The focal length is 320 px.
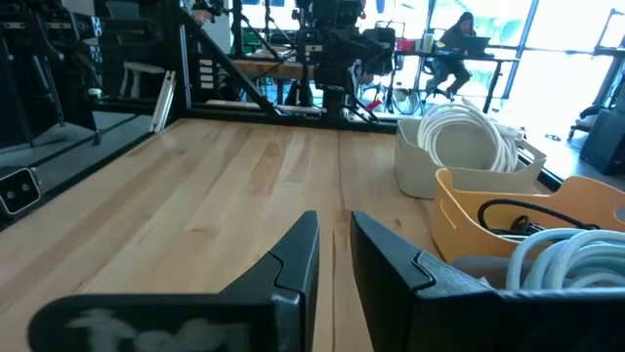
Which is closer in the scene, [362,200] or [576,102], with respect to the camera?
[362,200]

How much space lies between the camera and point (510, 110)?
4090 millimetres

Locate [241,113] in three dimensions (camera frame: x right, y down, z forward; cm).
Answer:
(-15.8, -14.2, 73.1)

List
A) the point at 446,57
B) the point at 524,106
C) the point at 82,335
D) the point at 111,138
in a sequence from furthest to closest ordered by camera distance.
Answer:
1. the point at 524,106
2. the point at 446,57
3. the point at 111,138
4. the point at 82,335

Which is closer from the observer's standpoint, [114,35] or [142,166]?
[142,166]

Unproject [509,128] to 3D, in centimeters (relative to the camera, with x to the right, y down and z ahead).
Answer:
(31.9, -7.5, 50.2)

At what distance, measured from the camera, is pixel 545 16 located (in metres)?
3.73

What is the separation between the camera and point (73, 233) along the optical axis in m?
0.35

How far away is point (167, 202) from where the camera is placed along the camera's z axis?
41.5 cm

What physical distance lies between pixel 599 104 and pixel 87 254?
189.94 inches

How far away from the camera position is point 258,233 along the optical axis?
14.61 inches

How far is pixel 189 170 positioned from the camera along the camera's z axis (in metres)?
0.50

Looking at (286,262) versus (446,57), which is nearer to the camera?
(286,262)

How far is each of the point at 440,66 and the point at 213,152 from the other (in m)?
3.80

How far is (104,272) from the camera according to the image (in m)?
0.30

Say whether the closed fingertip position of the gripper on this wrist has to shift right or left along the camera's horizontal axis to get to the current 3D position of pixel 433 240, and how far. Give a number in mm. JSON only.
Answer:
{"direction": "right", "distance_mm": 137}

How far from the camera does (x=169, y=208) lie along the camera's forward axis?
15.90 inches

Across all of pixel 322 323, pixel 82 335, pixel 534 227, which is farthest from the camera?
pixel 534 227

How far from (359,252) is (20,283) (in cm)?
34.4

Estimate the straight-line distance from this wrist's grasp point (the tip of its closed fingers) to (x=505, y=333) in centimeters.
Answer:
7.2

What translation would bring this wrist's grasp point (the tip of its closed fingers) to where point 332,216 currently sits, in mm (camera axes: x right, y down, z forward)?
(19, 35, 302)

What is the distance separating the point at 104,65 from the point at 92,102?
11.1cm

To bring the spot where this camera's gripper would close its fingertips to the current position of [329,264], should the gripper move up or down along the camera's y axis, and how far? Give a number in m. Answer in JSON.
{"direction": "down", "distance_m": 0.075}

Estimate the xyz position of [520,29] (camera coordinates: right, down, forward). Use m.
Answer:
(2.597, -1.791, 3.851)

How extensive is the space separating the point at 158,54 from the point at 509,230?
2.487 feet

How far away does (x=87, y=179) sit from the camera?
1.504ft

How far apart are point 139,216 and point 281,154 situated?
0.27 meters
